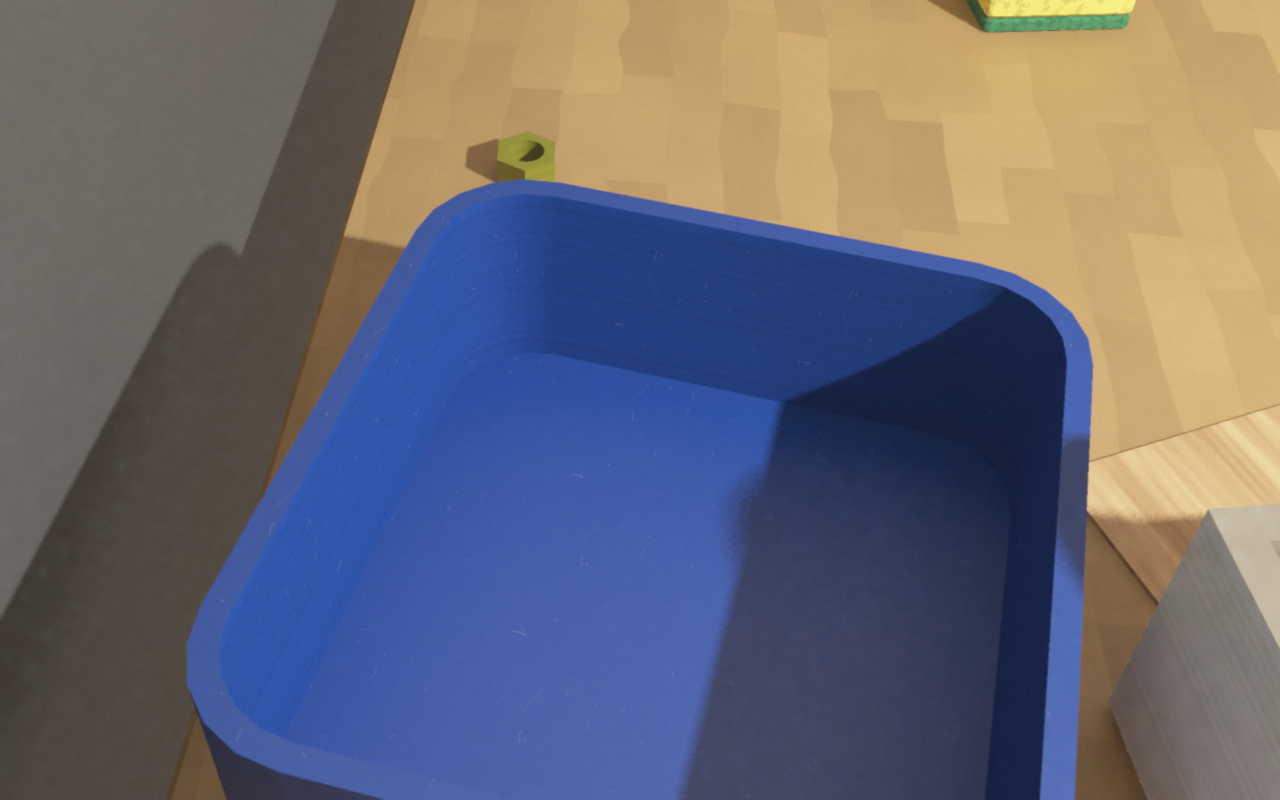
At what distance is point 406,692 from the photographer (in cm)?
34.4

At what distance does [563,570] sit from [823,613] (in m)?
0.068

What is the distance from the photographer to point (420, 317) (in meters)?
0.370

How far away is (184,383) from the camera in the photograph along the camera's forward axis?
0.459m

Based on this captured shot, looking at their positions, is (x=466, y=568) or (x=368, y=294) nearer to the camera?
(x=466, y=568)

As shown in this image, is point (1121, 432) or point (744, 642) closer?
point (744, 642)

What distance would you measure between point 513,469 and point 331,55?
306 millimetres

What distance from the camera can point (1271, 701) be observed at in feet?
0.915

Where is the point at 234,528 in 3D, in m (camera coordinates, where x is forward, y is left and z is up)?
(0.527, 0.150, -0.047)

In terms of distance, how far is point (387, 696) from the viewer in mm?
343

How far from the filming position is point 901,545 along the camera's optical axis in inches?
15.04

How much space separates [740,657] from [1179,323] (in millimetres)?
196

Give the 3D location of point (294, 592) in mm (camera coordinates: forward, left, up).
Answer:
(321, 78, -43)

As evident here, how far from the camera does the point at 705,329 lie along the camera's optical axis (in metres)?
0.404

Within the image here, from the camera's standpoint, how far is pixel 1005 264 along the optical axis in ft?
1.538

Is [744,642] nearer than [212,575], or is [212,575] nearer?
[744,642]

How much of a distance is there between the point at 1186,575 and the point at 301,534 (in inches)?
7.64
